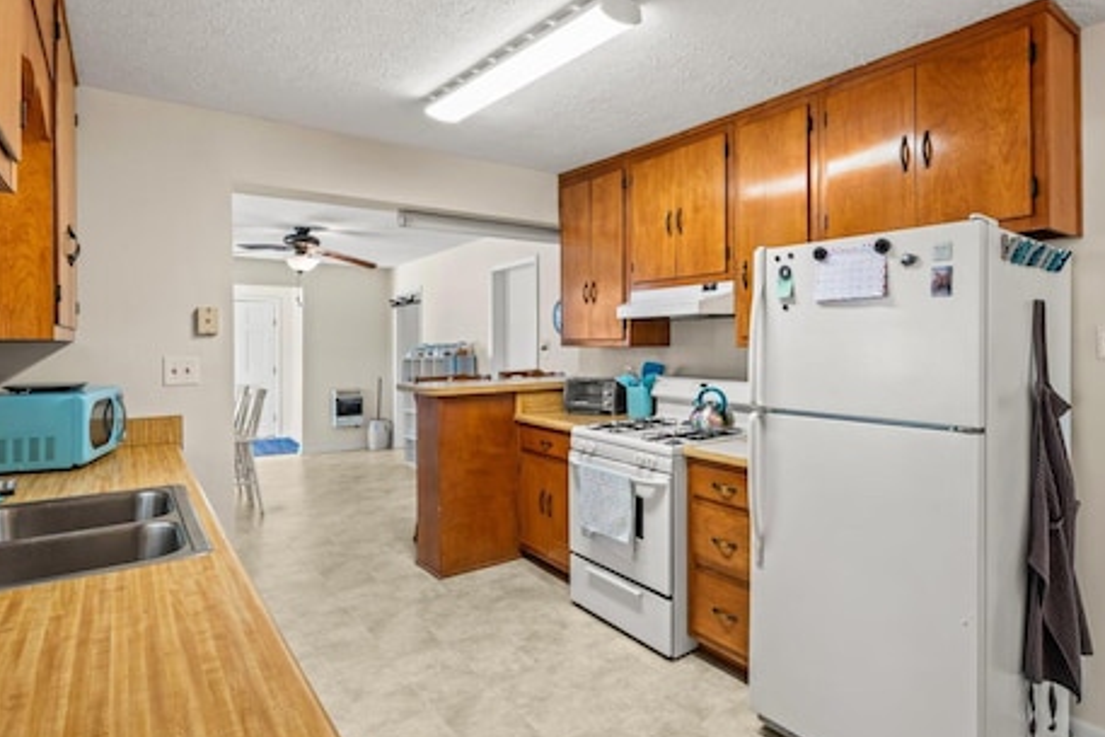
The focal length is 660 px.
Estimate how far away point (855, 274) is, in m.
1.933
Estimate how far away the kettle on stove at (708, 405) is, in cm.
323.8
